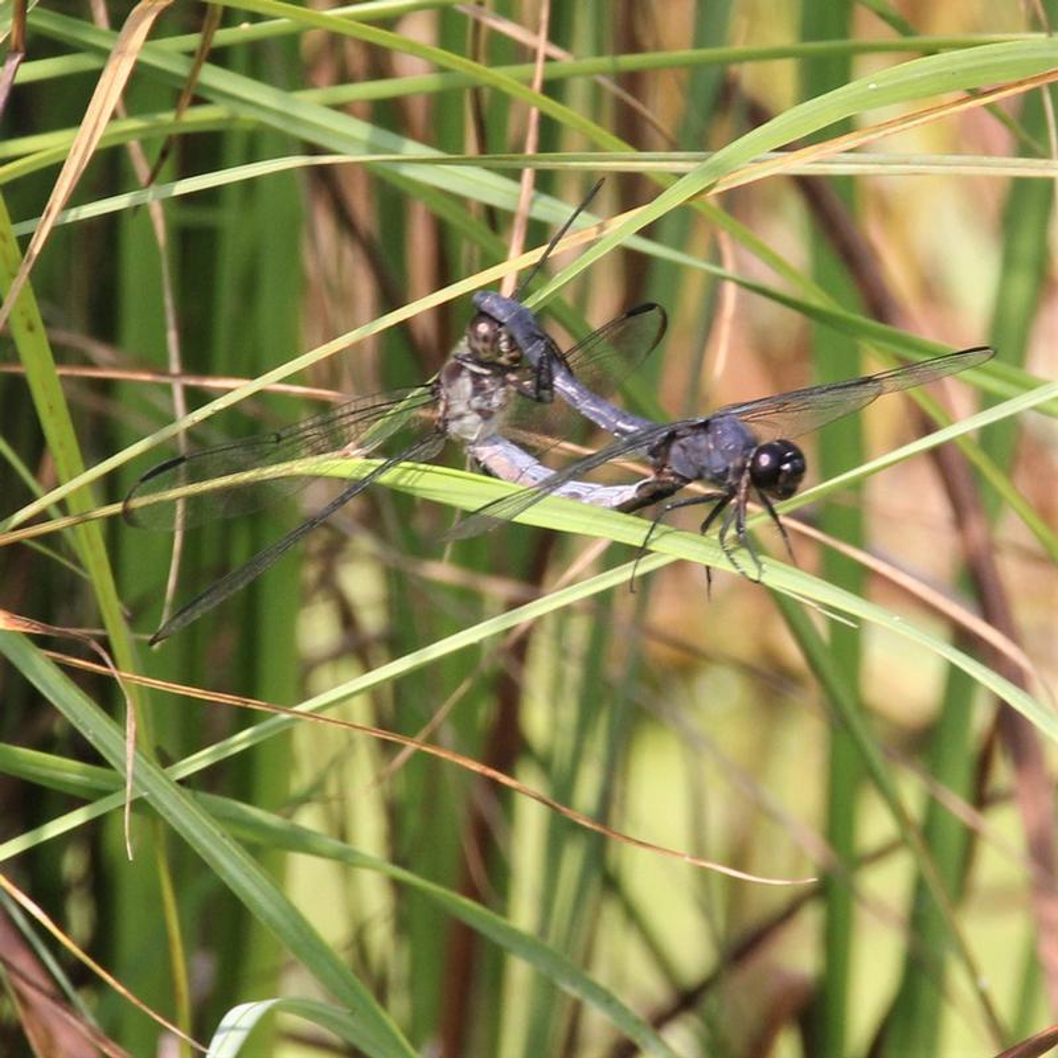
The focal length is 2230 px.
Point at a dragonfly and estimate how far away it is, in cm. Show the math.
Position in the image: (700, 452)
Opposite edges: (450, 532), (993, 353)
Size in the image = √((993 - 450)² + (532 - 353)²) = 572 px
Real size ≈ 6.3 cm
Distance from the camera = focal length · real size / size in the image = 2230 · 6.3 / 572 = 24.6 cm
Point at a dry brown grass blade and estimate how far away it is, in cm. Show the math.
Position in the image: (431, 751)
Opposite edges: (45, 651), (807, 884)
Size in the image = √((807 - 45)² + (884 - 651)²) = 797 px
Real size ≈ 7.3 cm
Distance from the camera = focal length · real size / size in the image = 2230 · 7.3 / 797 = 20.4 cm
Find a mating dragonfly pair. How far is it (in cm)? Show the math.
Position in the image: (501, 406)
Opposite edges: (131, 492), (991, 353)
Size in the image = √((991 - 131)² + (492 - 353)²) = 871 px
Real size ≈ 9.6 cm
Distance from the camera = focal length · real size / size in the image = 2230 · 9.6 / 871 = 24.6 cm
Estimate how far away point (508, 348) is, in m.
0.243
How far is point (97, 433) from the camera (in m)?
0.279
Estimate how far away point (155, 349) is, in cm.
25.7
